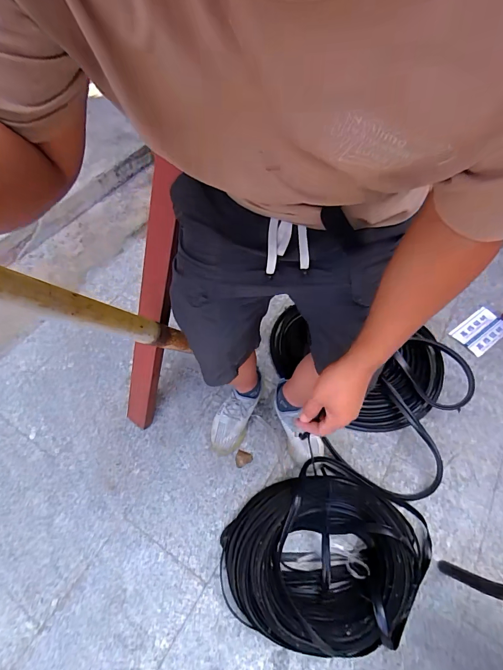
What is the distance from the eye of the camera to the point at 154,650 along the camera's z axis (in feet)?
2.817

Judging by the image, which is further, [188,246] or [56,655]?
[56,655]

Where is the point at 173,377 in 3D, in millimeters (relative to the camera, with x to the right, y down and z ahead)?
(-272, 146, 1226)

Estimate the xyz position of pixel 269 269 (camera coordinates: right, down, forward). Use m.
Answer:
(0.030, -0.111, 0.594)

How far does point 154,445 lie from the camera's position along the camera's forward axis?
110.6 centimetres

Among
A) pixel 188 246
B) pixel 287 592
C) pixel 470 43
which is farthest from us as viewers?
pixel 287 592

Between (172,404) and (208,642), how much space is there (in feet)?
2.060

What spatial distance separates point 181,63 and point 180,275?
0.410 metres

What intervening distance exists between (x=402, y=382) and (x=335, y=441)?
0.958 feet

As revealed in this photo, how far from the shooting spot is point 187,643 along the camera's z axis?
86.3 cm

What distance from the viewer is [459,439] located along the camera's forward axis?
1.108 meters

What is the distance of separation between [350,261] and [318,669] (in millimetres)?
948

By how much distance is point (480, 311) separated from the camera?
1.394 metres

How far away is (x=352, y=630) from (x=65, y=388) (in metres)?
1.074

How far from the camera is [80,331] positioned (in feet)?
4.333

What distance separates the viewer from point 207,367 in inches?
29.09

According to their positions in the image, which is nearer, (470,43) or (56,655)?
(470,43)

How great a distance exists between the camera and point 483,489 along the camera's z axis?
1024 mm

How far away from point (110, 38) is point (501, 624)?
130.9 centimetres

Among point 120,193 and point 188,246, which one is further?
point 120,193

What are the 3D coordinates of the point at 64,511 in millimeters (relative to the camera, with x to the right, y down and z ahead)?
(-535, 507, 1013)

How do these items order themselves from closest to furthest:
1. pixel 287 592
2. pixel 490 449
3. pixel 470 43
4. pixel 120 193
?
pixel 470 43
pixel 287 592
pixel 490 449
pixel 120 193

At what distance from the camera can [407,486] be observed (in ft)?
3.396
